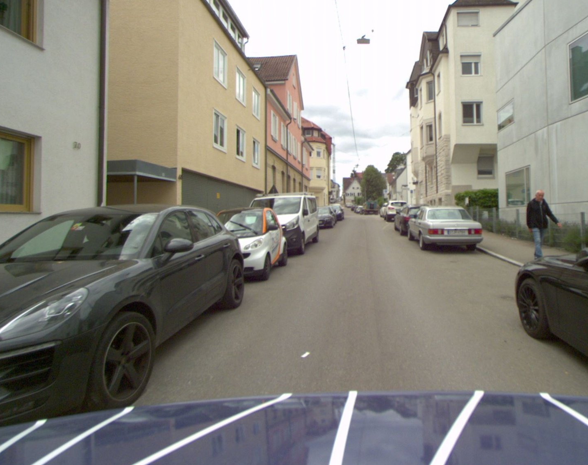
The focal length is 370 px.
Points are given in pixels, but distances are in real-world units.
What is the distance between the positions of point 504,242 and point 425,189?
67.2ft

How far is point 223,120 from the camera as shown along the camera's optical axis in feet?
52.0

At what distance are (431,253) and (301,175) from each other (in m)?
24.0

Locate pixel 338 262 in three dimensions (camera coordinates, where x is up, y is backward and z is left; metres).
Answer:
(-0.84, -10.68, -1.35)

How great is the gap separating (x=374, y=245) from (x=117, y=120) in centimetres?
947

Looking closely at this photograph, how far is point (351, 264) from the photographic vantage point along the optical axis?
32.8ft

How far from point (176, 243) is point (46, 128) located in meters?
4.43

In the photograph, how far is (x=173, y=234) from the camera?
15.5 ft

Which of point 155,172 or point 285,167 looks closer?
point 155,172

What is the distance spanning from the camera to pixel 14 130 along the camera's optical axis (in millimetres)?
6783

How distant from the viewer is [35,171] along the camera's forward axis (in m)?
7.23

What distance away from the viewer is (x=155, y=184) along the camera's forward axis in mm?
12083

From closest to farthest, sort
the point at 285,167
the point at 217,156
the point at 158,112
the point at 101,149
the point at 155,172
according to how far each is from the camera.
1. the point at 101,149
2. the point at 155,172
3. the point at 158,112
4. the point at 217,156
5. the point at 285,167

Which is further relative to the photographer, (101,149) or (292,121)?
(292,121)

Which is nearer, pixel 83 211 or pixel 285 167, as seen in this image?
pixel 83 211

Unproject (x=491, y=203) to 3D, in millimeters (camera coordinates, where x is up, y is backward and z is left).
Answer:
(1592, -19629, -11247)

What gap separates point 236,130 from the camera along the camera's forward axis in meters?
17.4

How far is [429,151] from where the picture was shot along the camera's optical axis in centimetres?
2755

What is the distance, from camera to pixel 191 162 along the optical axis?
13221mm

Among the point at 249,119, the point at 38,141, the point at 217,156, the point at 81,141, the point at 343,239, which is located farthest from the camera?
the point at 249,119

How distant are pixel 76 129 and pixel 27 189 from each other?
5.26ft

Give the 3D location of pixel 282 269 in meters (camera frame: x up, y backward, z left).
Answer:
(-0.92, -9.74, 0.21)

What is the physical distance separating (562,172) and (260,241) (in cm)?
1081
